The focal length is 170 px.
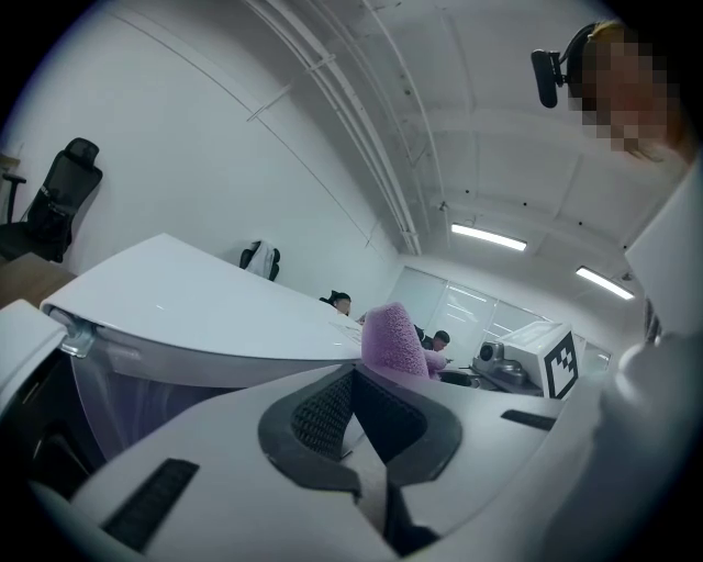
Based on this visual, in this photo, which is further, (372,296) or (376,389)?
(372,296)

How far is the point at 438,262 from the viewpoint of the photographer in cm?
347.7

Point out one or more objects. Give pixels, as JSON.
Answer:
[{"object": "purple cloth", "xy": [392, 341]}]

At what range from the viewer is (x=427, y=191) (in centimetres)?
290.0

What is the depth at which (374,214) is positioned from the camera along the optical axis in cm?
287.3

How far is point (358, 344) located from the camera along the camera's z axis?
0.235 metres

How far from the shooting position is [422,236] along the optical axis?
373.3cm

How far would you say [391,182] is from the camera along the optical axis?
2.090 m

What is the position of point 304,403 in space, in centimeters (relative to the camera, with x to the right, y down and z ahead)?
(-2.0, 5.3, 6.2)

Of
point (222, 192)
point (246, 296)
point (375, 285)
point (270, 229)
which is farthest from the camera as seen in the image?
point (375, 285)

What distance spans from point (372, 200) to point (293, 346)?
305.4 cm

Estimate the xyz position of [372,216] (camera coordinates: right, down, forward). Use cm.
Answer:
(39.9, -120.9, 286.1)

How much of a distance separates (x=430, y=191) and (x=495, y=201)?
4.170ft

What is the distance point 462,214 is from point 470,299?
68.71 inches

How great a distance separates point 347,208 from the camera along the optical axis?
93.07 inches

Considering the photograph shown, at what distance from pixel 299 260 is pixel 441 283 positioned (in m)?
2.917

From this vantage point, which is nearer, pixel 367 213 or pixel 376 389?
pixel 376 389

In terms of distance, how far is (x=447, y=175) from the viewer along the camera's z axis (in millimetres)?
2427
